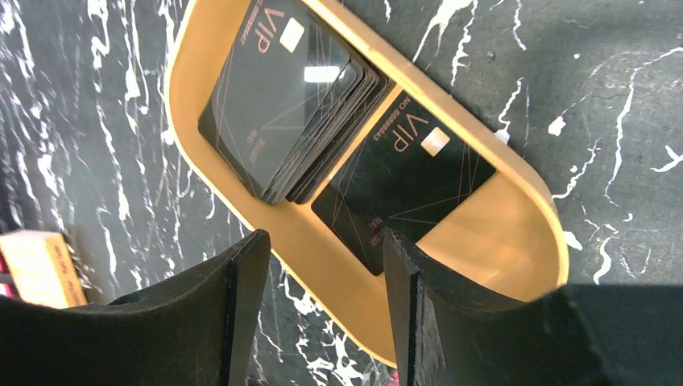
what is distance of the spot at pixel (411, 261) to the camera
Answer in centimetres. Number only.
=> 10.2
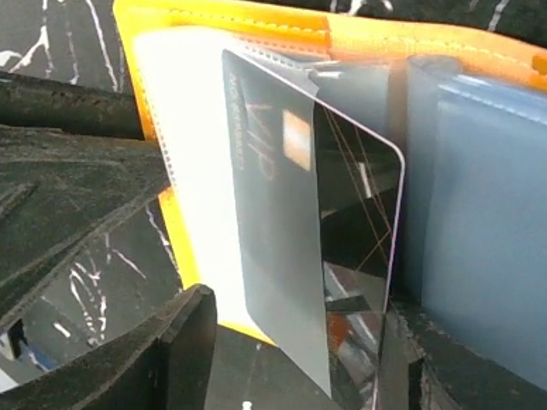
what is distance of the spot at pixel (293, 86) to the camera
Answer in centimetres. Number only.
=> 11.8
